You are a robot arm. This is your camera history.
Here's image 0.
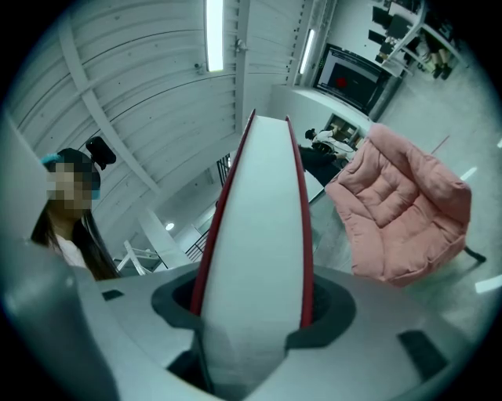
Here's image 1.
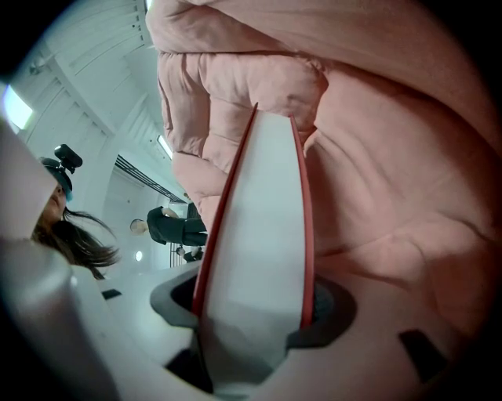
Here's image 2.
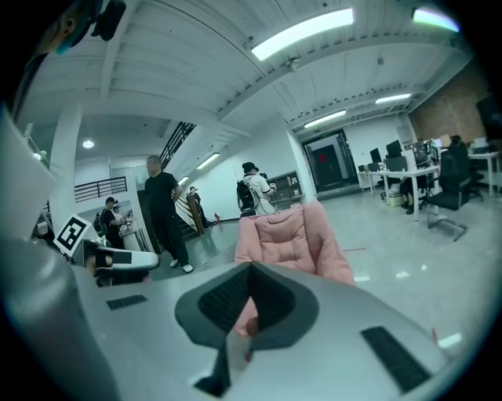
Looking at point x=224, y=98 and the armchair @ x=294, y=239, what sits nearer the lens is the armchair @ x=294, y=239.
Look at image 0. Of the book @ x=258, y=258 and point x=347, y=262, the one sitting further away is point x=347, y=262.
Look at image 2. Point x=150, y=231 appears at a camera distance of two hundred thirty centimetres.
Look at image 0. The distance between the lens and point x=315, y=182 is three hundred twenty-nine centimetres.
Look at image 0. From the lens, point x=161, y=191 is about one hundred sixty-three centimetres away.
